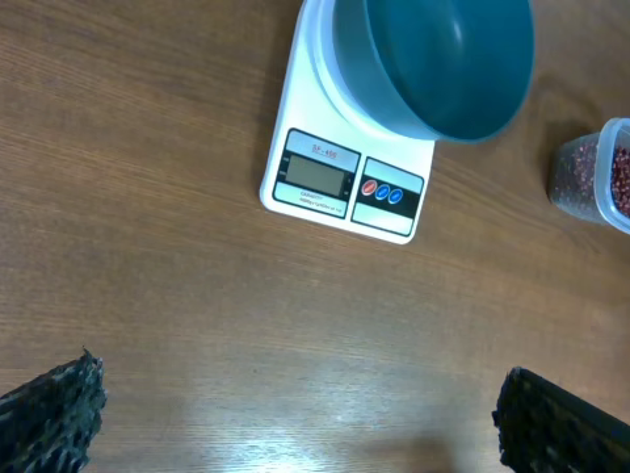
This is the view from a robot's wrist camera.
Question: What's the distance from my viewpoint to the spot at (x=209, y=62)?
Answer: 30.5 centimeters

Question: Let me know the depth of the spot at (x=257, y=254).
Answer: 32.8 centimeters

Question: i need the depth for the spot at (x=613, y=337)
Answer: 61.7 centimeters

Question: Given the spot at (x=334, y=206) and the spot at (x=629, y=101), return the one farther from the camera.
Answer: the spot at (x=629, y=101)

